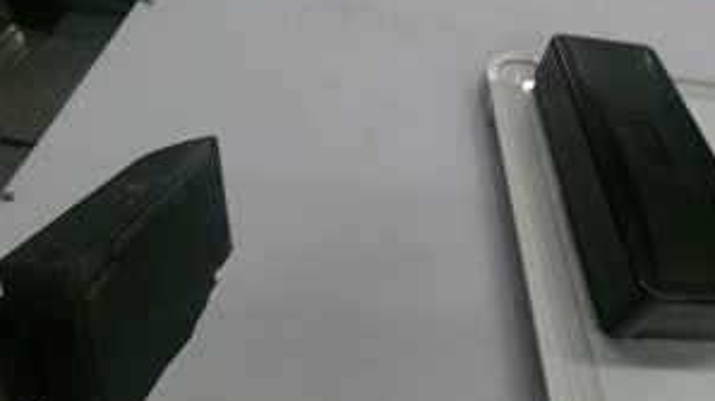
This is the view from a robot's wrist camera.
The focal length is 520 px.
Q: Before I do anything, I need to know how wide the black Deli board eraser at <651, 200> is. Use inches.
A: 2.1 in
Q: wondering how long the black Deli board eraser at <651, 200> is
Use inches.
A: 4.9 in
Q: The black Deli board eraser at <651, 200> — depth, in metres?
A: 0.163 m
